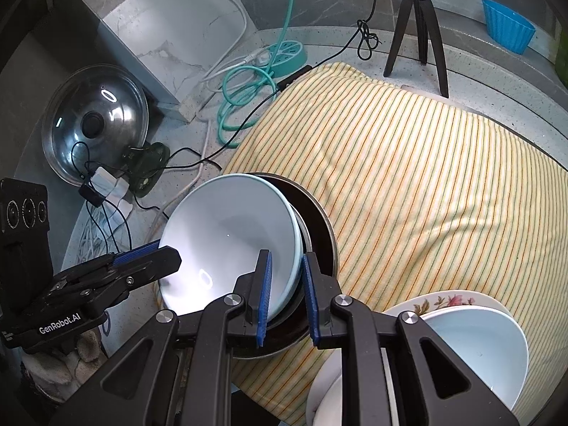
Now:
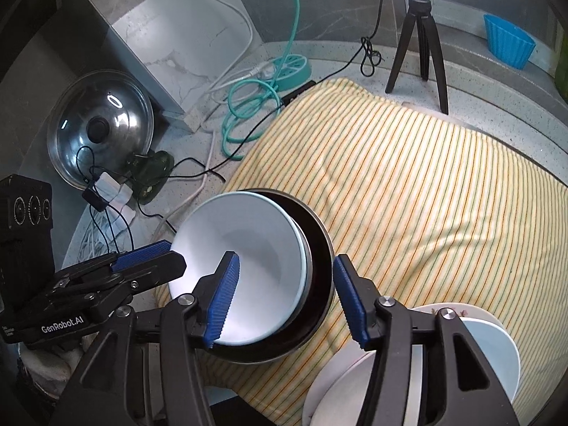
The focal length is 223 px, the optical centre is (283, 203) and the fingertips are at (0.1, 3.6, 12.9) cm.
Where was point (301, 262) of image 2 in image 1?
[295, 250]
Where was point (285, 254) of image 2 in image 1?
[282, 241]
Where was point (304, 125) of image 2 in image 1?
[301, 109]
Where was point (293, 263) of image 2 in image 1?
[289, 250]
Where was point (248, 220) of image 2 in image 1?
[242, 206]
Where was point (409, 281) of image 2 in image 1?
[414, 268]
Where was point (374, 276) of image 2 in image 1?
[377, 263]
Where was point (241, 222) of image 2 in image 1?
[235, 209]
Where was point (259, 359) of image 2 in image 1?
[258, 354]
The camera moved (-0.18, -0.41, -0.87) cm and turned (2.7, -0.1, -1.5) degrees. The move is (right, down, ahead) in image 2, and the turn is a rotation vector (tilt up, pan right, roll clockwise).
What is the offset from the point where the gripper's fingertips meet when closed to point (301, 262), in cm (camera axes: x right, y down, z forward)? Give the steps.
Match in image 1: (295, 250)
Lens distortion: small
Corrected for the turn = (295, 250) rotated by (-2.7, 0.1, 1.5) degrees = (294, 261)
Shift in x = 294 - 301 = -7 px, too small to triangulate
Estimated depth ≈ 13.3 cm
Right of the camera ≈ 1.1 cm
Down from the camera ≈ 3.7 cm
From the fingertips = (right, down, depth) - fingertips = (1.1, 3.7, 13.3) - (0.1, 3.6, 12.9) = (1.0, 0.1, 0.4) cm
Between the fingers? yes
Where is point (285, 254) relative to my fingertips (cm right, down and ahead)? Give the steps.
Match in image 1: (282, 241)
Lens distortion: small
Corrected for the turn = (282, 241) rotated by (-2.7, 0.1, 1.5) degrees = (281, 252)
Shift in x = 281 - 285 = -4 px, too small to triangulate
Estimated depth ≈ 14.3 cm
Right of the camera = (x - centre x) × depth / focal length = (285 - 283) × 14.3 / 223 = 0.1 cm
Down from the camera = (y - centre y) × depth / focal length = (254 - 203) × 14.3 / 223 = 3.3 cm
From the fingertips = (right, down, depth) - fingertips = (0.1, 3.3, 14.3) - (0.1, 3.6, 12.9) = (0.0, -0.3, 1.4) cm
Between the fingers? maybe
